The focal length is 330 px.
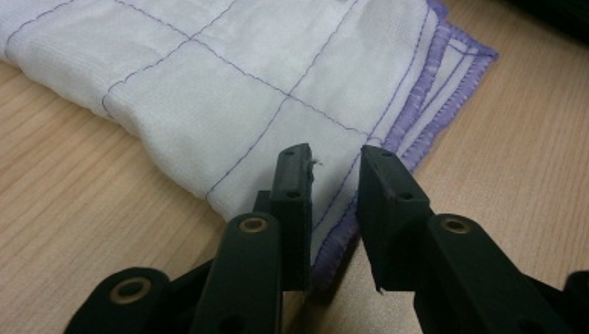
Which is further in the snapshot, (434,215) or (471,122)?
(471,122)

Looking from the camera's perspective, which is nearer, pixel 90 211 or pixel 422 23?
pixel 90 211

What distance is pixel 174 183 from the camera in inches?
4.32

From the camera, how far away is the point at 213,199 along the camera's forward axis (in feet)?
0.320

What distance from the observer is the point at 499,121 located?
13.8 centimetres

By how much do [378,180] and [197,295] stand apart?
4.7 cm

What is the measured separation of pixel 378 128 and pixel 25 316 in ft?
0.394

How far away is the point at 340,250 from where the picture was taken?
9.5 cm

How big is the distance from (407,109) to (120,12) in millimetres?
118

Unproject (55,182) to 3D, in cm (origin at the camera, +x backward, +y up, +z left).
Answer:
(-11.1, -0.5, 7.9)

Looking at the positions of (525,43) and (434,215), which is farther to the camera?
(525,43)

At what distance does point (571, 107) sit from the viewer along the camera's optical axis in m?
0.144

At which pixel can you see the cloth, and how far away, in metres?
(209,70), 0.117 metres

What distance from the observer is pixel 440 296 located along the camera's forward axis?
0.063 m

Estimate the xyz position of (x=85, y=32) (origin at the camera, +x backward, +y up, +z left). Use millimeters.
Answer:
(-113, 46, 71)

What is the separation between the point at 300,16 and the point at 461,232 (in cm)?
12.1

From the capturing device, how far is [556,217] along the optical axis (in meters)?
0.120

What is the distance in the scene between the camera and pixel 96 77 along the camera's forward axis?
10.1cm
